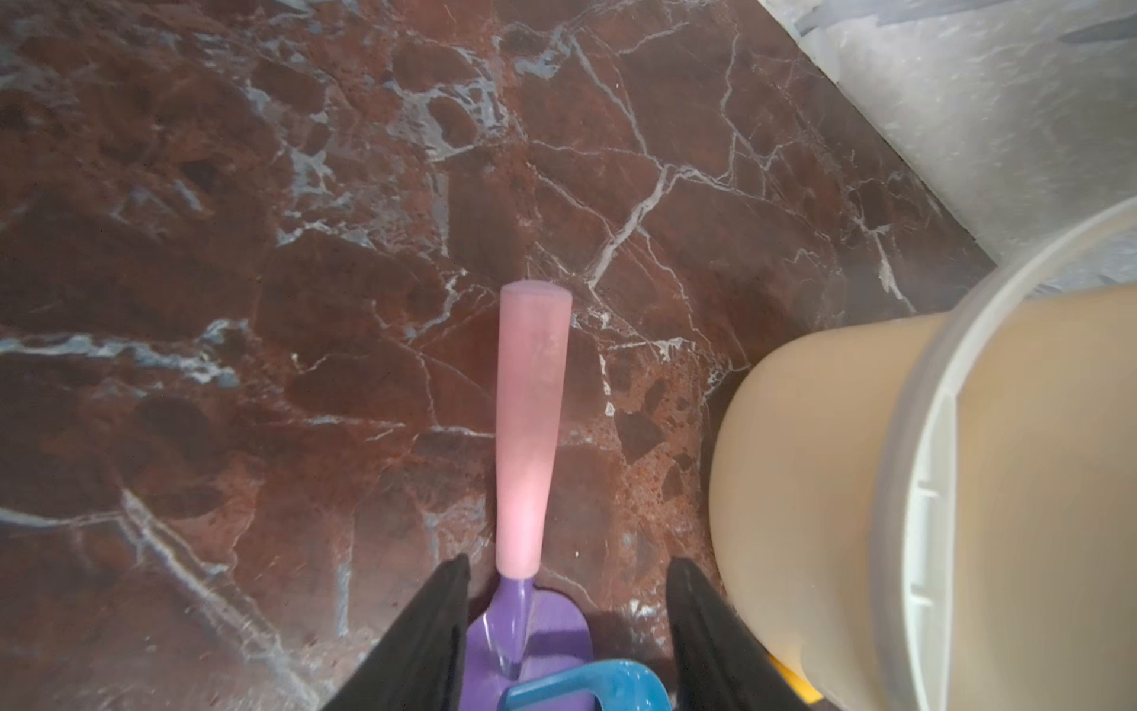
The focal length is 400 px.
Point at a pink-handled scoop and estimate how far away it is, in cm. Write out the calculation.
Pixel: (527, 640)
Opposite edges: (526, 680), (565, 290)
Size in pixels = √((565 - 526)² + (680 - 290)²) = 392 px
Real size ≈ 14.7 cm
Distance = focal length × real size / size in pixels = 400 × 14.7 / 392 = 15.0 cm
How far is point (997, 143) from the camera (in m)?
0.35
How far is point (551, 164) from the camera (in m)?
0.18
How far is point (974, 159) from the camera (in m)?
0.37
